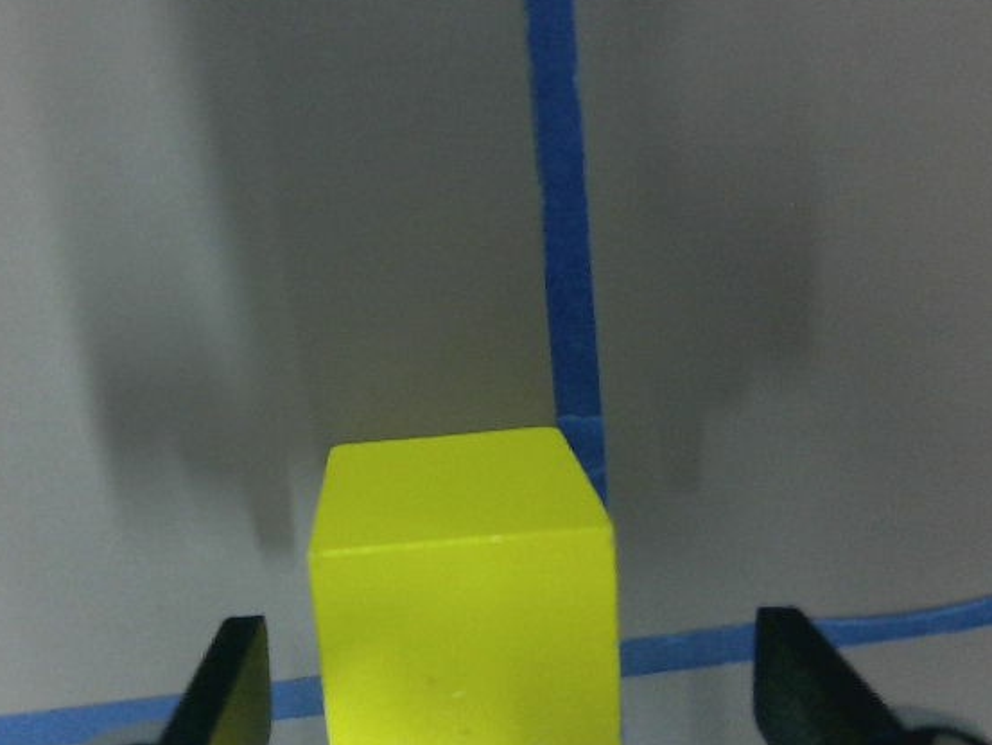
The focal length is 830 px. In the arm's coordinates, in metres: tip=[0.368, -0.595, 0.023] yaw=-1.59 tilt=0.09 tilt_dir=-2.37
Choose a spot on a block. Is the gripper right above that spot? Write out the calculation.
Block: at (463, 575)
Spot straight below the gripper: (507, 633)
Error right in the picture ≈ -0.010 m
Error up in the picture ≈ 0.023 m
Picture right, in the arm's axes = (cos(yaw), sin(yaw)) = (cos(-1.59), sin(-1.59)) = (-0.019, -1.000)
Picture up, in the arm's axes = (-sin(yaw), cos(yaw)) = (1.000, -0.019)
Move = error right · picture right + error up · picture up = -0.010 · (-0.019, -1.000) + 0.023 · (1.000, -0.019) = (0.023, 0.010) m
Goal = tip + move = (0.368, -0.595) + (0.023, 0.010) = (0.391, -0.585) m
Length of the move = √(0.023² + 0.010²) = 0.025 m
Lined up (within 0.02 m)? 0.025 ≥ 0.02, so no
